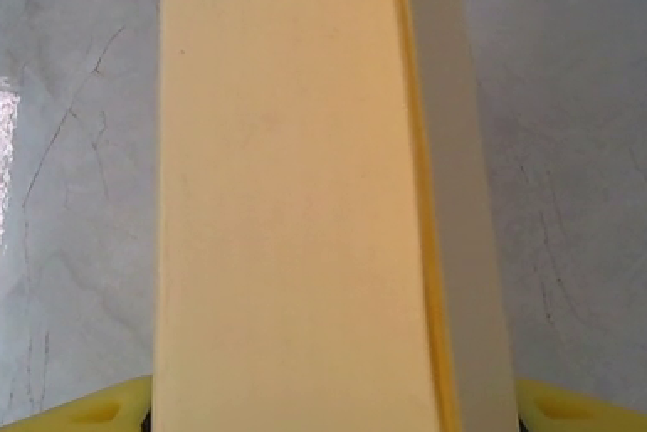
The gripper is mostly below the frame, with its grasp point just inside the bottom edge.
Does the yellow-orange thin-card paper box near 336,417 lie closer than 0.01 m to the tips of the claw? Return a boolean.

false

